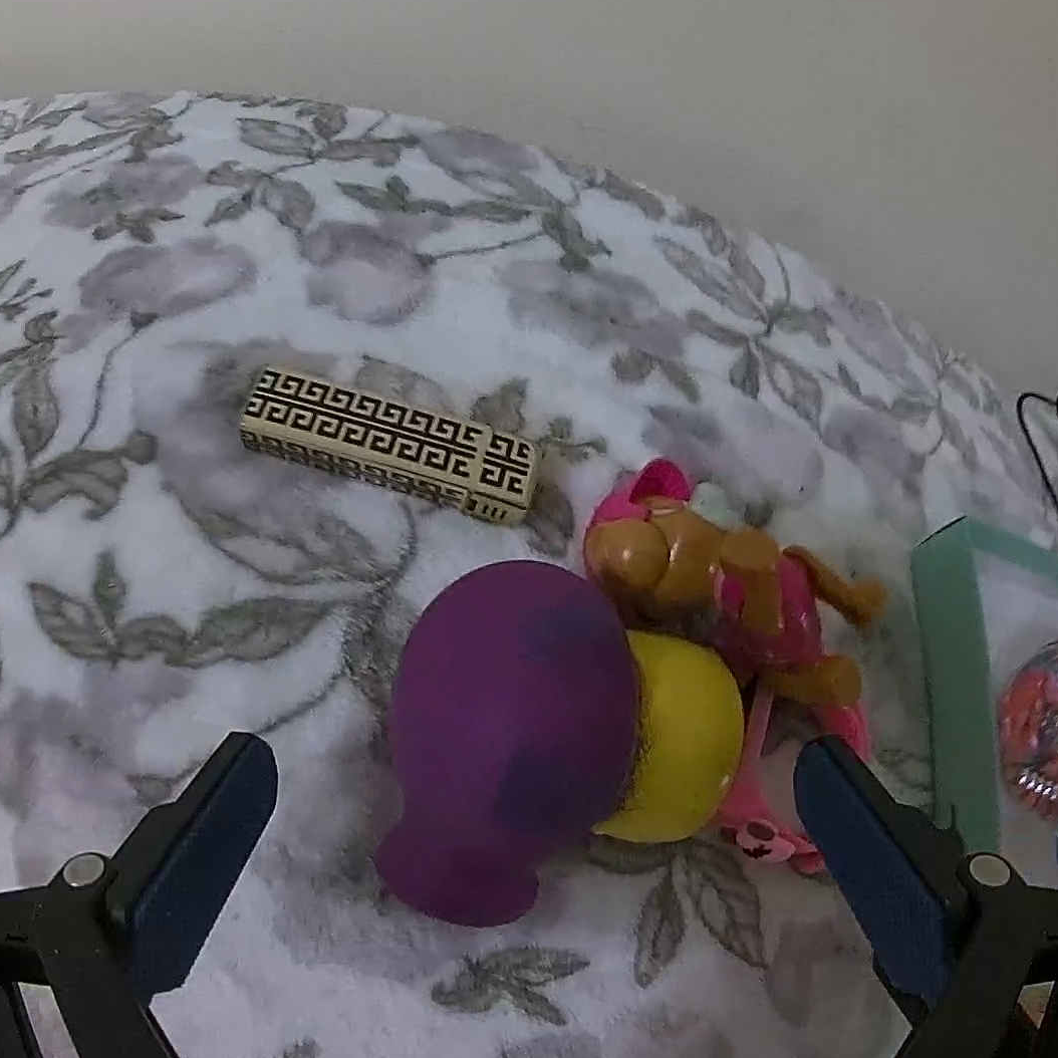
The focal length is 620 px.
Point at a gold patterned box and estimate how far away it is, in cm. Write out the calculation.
Location: (389, 457)
Opposite edges: (378, 485), (403, 404)
Span in pixels = sqrt((403 - 378)^2 + (485 - 404)^2) = 85 px
Actual span ≈ 2.2 cm
Depth = focal length * actual span / span in pixels = 620 * 2.2 / 85 = 16.0 cm
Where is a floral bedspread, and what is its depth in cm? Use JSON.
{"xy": [33, 376], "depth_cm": 14.3}
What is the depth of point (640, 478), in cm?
15.1
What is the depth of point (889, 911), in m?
0.068
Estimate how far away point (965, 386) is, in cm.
28.8
